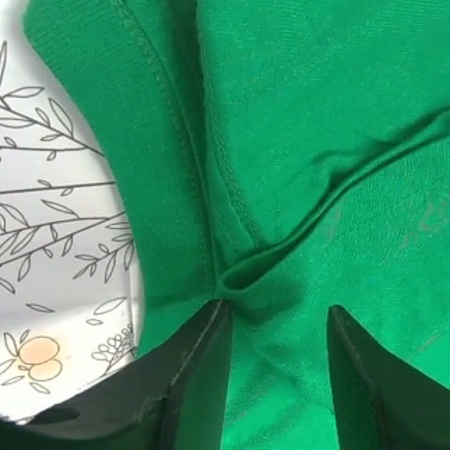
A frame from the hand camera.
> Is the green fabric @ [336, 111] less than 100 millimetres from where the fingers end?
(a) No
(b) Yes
(b)
